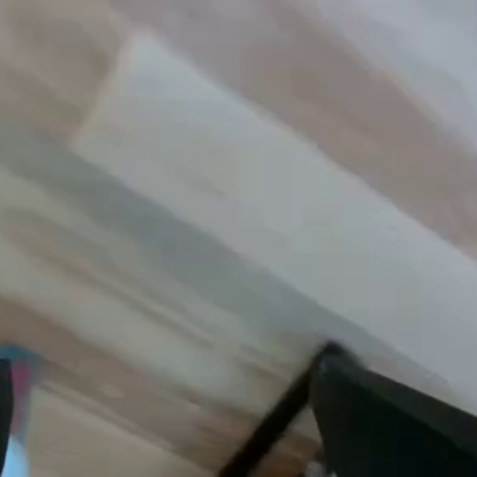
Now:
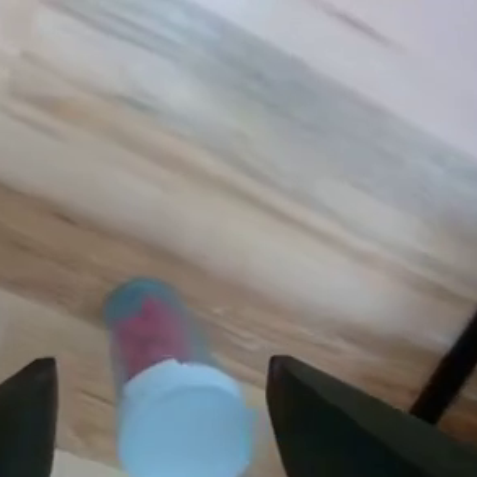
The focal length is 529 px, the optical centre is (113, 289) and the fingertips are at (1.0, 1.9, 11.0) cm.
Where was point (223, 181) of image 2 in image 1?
[94, 278]
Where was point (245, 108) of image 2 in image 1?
[110, 229]
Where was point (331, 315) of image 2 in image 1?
[176, 380]
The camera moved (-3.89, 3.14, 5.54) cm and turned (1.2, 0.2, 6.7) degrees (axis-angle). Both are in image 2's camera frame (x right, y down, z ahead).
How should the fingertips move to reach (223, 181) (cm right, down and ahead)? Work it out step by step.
In image 1: (94, 278)
Lens distortion: small
Without the rotation = (94, 278) rotated by (-1.2, -0.2, -6.7) degrees = (92, 291)
Shift in x = 92 − 223 = -131 px
Pixels from centre = 92 − 113 = -21 px
Depth = (focal length × move right − pixels from centre × move ahead) / shift = (529 × (-3.89) − (-21) × 5.54) / (-131) = (-2057.81 − (-116.34)) / (-131) = -1941.47 / (-131) = 14.8 cm
Right of the camera = (x − centre x) × depth / focal length = (223 − 113) × 14.8 / 529 = 3.1 cm
Down from the camera = (y − centre y) × depth / focal length = (181 − 289) × 14.8 / 529 = -3.0 cm
From the fingertips = (right, down, depth) − fingertips = (3.1, -3.0, 14.8) − (1.0, 1.9, 11.0) = (2.1, -4.9, 3.8) cm
Would closing now pinch that exact spot? no
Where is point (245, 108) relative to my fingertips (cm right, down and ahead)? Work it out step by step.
In image 1: (110, 229)
Lens distortion: small
Without the rotation = (110, 229) rotated by (-1.2, -0.2, -6.7) degrees = (102, 241)
Shift in x = 102 − 245 = -143 px
Pixels from centre = 102 − 113 = -11 px
Depth = (focal length × move right − pixels from centre × move ahead) / shift = (529 × (-3.89) − (-11) × 5.54) / (-143) = (-2057.81 − (-60.94)) / (-143) = -1996.87 / (-143) = 14.0 cm
Right of the camera = (x − centre x) × depth / focal length = (245 − 113) × 14.0 / 529 = 3.5 cm
Down from the camera = (y − centre y) × depth / focal length = (108 − 289) × 14.0 / 529 = -4.8 cm
From the fingertips = (right, down, depth) − fingertips = (3.5, -4.8, 14.0) − (1.0, 1.9, 11.0) = (2.5, -6.7, 3.0) cm
Would closing now pinch that exact spot? no
